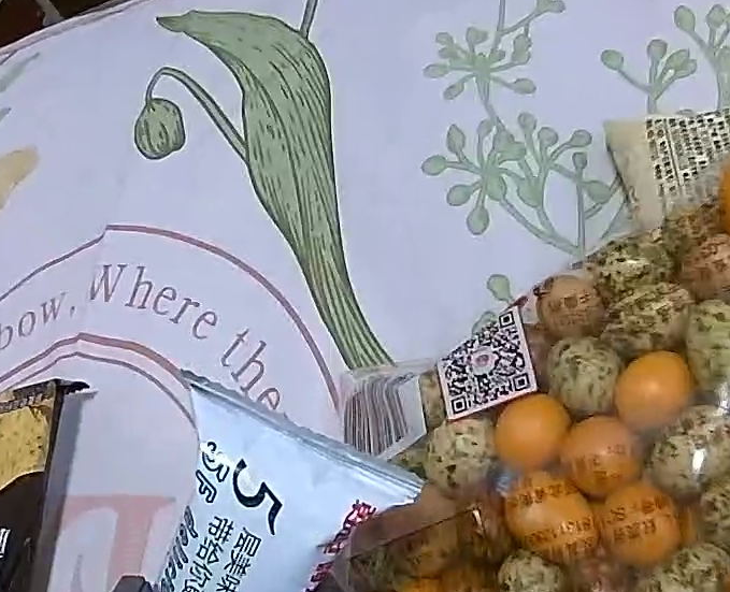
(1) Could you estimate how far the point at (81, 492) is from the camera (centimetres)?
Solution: 23.5 cm
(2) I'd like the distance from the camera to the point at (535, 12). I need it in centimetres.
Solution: 29.7 cm
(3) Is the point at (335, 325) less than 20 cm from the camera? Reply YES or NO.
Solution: NO
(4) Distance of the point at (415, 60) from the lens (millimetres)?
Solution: 301 mm
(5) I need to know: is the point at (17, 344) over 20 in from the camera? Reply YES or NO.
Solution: NO
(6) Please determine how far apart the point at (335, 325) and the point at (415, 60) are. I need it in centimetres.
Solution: 11.9 cm
